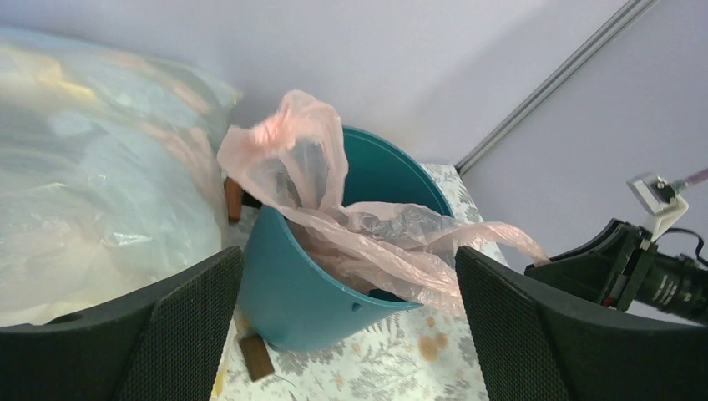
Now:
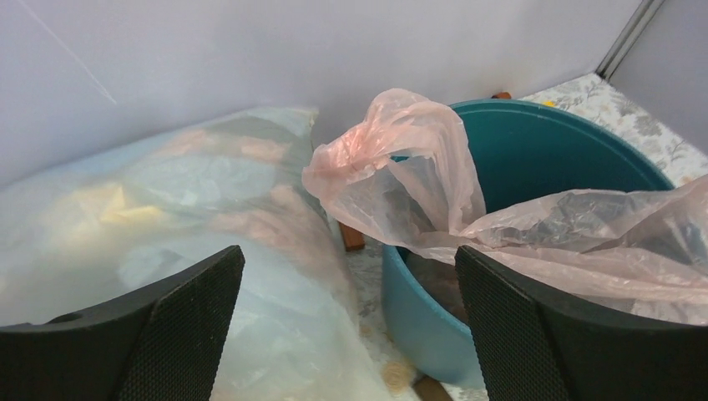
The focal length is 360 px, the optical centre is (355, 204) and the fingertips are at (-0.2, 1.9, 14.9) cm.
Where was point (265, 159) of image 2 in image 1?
[192, 106]
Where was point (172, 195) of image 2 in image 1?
[109, 91]
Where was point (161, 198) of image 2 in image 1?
[98, 88]
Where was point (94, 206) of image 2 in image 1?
[29, 66]
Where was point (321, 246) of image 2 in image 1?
[215, 186]
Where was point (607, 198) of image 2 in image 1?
[430, 215]
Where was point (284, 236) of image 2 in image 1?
[191, 161]
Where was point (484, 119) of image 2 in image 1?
[365, 147]
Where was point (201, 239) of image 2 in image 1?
[127, 130]
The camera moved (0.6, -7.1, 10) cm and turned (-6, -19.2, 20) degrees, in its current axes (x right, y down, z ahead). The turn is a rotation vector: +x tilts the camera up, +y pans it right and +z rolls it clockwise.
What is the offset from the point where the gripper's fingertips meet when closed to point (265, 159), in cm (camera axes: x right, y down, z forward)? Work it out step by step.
Match in image 1: (192, 106)
Lens distortion: small
With the camera's turn undone = (192, 106) rotated by (6, 19.2, -20) degrees = (291, 115)
Shift in y = 115 - 159 = -44 px
Pixels from centre = 115 - 204 = -89 px
Depth = (focal length · move down - pixels from centre · move ahead) / shift = (360 · (-7.1) - (-89) · 10) / (-44) = (-2556 - (-890)) / (-44) = -1666 / (-44) = 37.9 cm
Right of the camera = (x - centre x) · depth / focal length = (265 - 355) · 37.9 / 360 = -9.5 cm
Down from the camera = (y - centre y) · depth / focal length = (159 - 204) · 37.9 / 360 = -4.7 cm
From the fingertips = (right, down, depth) - fingertips = (-9.5, -4.7, 37.9) - (-0.2, 1.9, 14.9) = (-9.3, -6.6, 23.0) cm
Between the fingers? no
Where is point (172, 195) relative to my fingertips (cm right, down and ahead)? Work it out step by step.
Match in image 1: (109, 91)
Lens distortion: small
With the camera's turn undone = (109, 91) rotated by (6, 19.2, -20) degrees = (227, 131)
Shift in y = 131 - 195 = -64 px
Pixels from centre = 131 - 204 = -73 px
Depth = (focal length · move down - pixels from centre · move ahead) / shift = (360 · (-7.1) - (-73) · 10) / (-64) = (-2556 - (-730)) / (-64) = -1826 / (-64) = 28.5 cm
Right of the camera ≈ -14.6 cm
Down from the camera ≈ -0.7 cm
From the fingertips = (right, down, depth) - fingertips = (-14.6, -0.7, 28.5) - (-0.2, 1.9, 14.9) = (-14.4, -2.6, 13.6) cm
Between the fingers? no
